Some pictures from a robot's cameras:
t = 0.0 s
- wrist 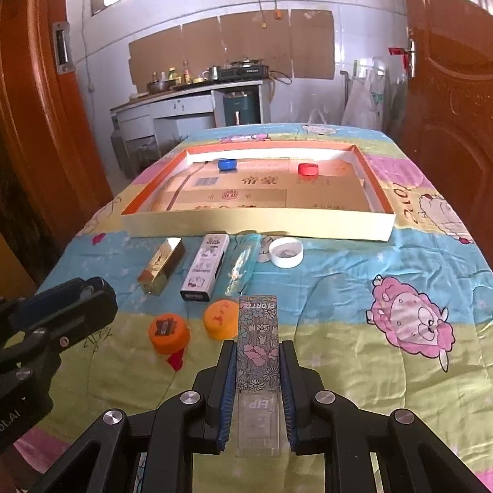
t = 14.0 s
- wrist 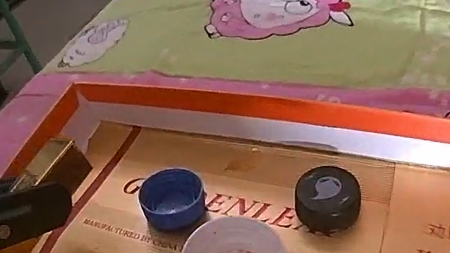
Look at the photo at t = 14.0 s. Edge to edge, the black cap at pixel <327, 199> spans 2.9 centimeters.
